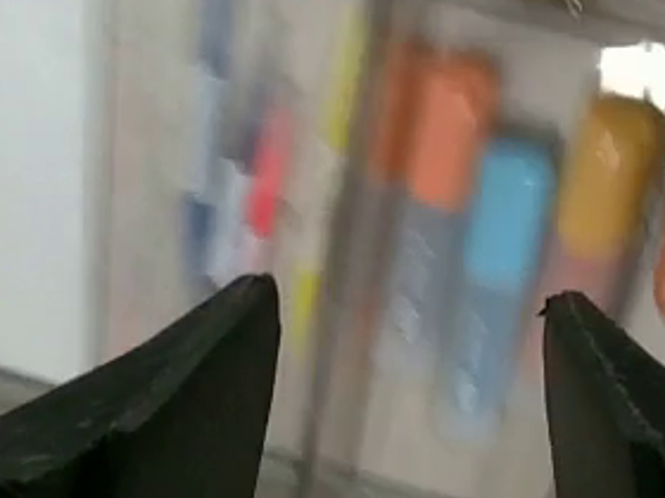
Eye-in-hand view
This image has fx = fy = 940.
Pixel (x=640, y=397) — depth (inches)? 3.7
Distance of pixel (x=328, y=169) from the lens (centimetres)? 32.8
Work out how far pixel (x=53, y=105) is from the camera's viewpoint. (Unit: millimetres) 365
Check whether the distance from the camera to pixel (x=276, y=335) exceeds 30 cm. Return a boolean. False
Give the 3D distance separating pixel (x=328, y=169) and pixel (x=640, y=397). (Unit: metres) 0.239
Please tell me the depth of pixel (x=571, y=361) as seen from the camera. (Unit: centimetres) 11.6
